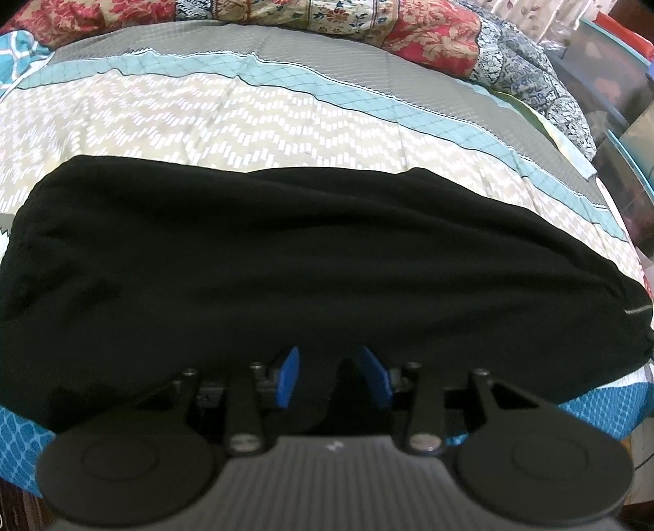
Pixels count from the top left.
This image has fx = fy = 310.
### Of the spot at <494, 316> and the spot at <158, 180>, which is a longer way from the camera?
[A] the spot at <158, 180>
[B] the spot at <494, 316>
[B]

### Is the gap between the camera and the spot at <542, 104> smaller than 10 inches?
[A] No
[B] Yes
[A]

### What is the Euclidean distance between the spot at <494, 316> and the spot at <158, 180>?
[A] 7.3 inches
[B] 10.4 inches
[B]

### Could you estimate how far the spot at <170, 102> is from the camera?
[A] 6.8 inches
[B] 10.3 inches
[B]

### The spot at <561, 287> vs the spot at <247, 335>: is the first one nearer the camera?
[A] Yes
[B] No
[B]

### What is the distance between the camera and the spot at <510, 326>?
[A] 8.9 inches
[B] 3.5 inches
[C] 5.6 inches
[D] 2.2 inches
[A]

### Length of the straight line joining the spot at <510, 326> and the spot at <247, 335>?
[A] 5.4 inches
[B] 8.1 inches
[C] 3.6 inches
[B]

